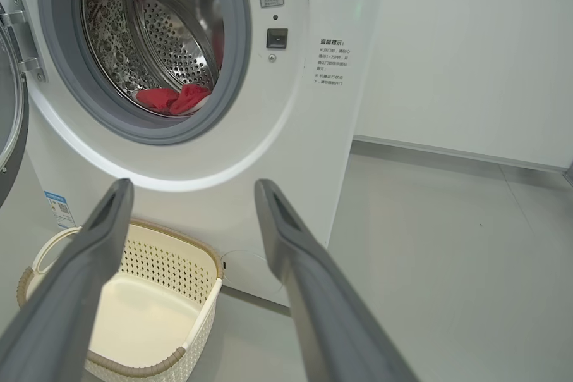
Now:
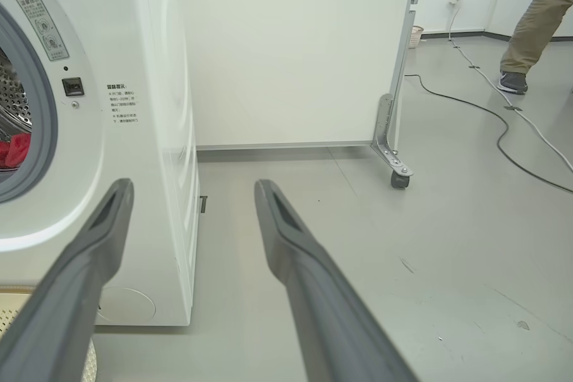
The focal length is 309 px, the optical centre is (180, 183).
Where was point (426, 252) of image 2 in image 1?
out of view
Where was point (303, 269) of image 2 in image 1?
on the gripper
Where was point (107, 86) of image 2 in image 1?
[321, 41]
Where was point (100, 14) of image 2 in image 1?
out of view
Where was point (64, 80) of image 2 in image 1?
[269, 30]
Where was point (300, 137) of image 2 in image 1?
[469, 144]
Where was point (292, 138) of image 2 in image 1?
[459, 143]
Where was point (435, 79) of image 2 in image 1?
out of view
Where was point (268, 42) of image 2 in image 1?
[462, 24]
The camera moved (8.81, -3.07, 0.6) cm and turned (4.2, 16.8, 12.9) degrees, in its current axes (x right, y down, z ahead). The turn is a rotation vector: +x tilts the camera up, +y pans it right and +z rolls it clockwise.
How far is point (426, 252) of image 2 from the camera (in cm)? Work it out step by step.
Same point in image 1: out of view, so can't triangulate
Estimated depth: about 63.8 cm
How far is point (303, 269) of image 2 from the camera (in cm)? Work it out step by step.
Same point in image 1: it moves with the camera, so can't triangulate
Estimated depth: about 7.8 cm
